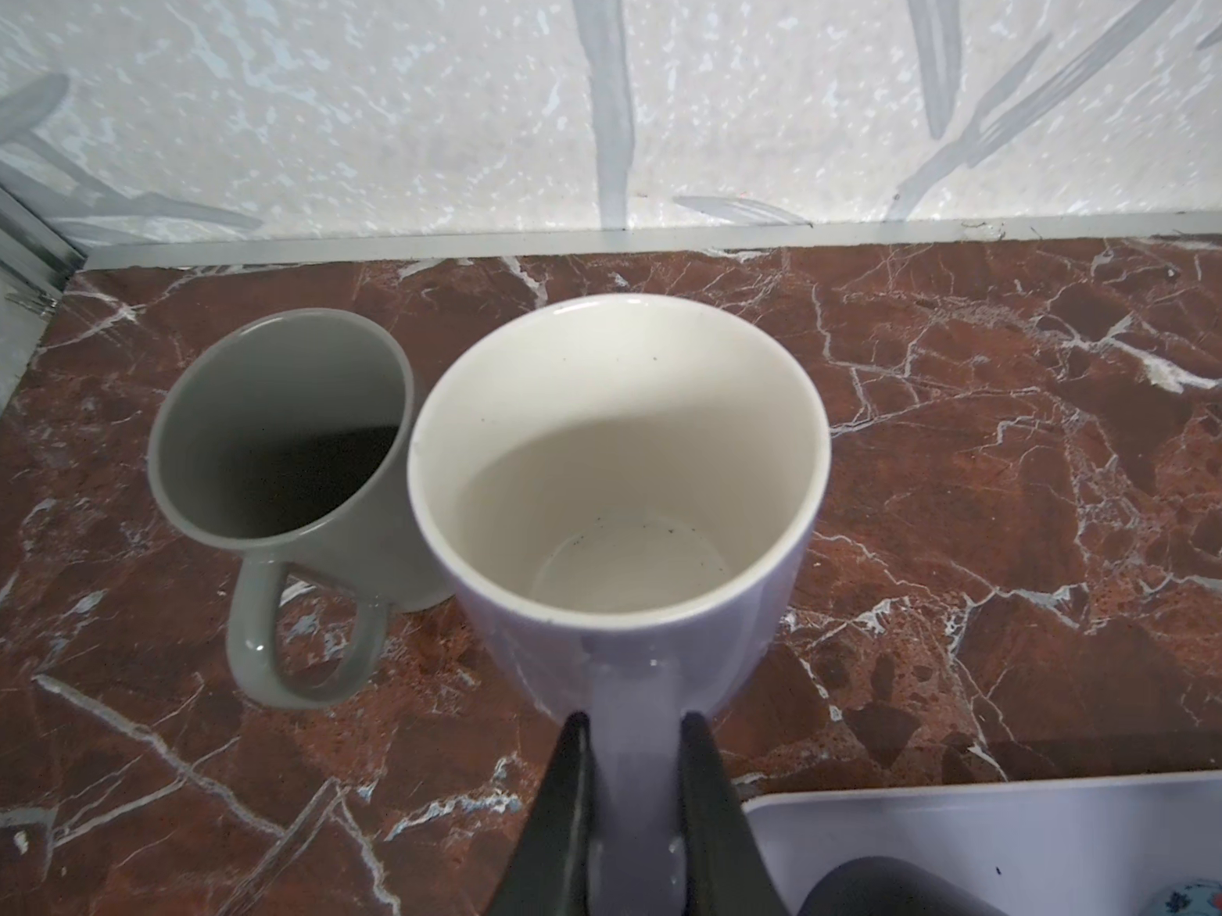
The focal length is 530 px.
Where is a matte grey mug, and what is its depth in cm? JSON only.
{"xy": [282, 432], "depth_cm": 20.8}
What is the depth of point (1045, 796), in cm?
21.6
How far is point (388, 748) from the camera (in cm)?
22.9
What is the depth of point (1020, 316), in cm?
32.6
